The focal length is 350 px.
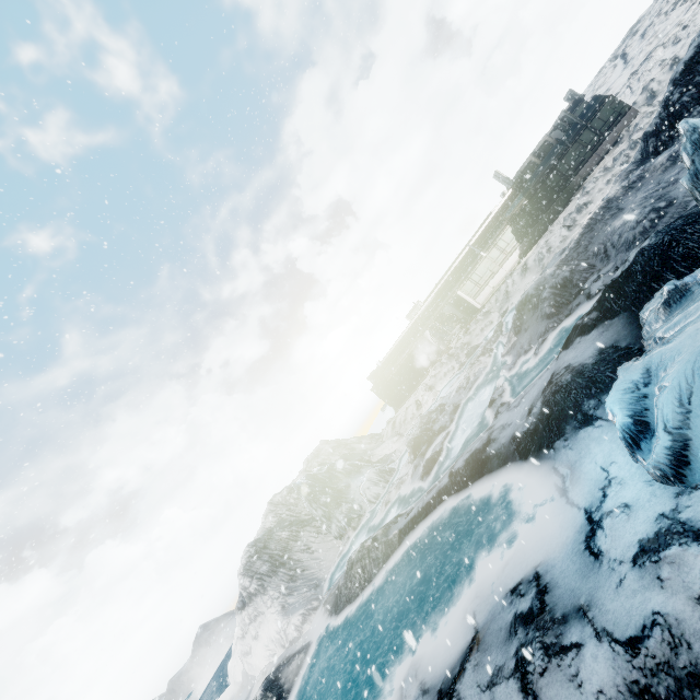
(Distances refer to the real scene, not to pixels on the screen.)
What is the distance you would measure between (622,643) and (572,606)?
4.00ft

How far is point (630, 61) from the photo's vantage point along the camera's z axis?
125ft

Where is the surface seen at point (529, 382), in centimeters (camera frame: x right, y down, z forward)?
(767, 137, 1491)

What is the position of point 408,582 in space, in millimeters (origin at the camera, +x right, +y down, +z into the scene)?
(2134, 8477, 12766)

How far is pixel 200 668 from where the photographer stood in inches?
1649

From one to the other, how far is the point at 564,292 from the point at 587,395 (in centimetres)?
849

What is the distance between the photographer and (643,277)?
10.1 meters

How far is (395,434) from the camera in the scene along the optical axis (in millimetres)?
32062

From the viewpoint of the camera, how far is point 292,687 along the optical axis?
14922mm

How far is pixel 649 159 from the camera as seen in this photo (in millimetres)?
18047

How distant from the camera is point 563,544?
726cm

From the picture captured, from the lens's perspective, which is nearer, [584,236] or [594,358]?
[594,358]

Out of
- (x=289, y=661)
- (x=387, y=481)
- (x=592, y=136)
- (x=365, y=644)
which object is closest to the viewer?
(x=365, y=644)

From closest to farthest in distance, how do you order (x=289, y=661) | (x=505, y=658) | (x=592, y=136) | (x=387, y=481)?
(x=505, y=658)
(x=289, y=661)
(x=387, y=481)
(x=592, y=136)

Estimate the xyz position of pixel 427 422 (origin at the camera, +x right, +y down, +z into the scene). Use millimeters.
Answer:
(5060, 4773, 22969)

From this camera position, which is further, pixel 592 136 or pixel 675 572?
pixel 592 136

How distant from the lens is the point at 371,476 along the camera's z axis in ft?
82.8

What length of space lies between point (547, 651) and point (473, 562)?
15.1ft

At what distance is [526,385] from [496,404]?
1623mm

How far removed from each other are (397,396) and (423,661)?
2982cm

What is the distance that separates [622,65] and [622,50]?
5.95 m

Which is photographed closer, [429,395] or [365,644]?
[365,644]

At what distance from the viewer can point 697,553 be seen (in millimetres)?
4641
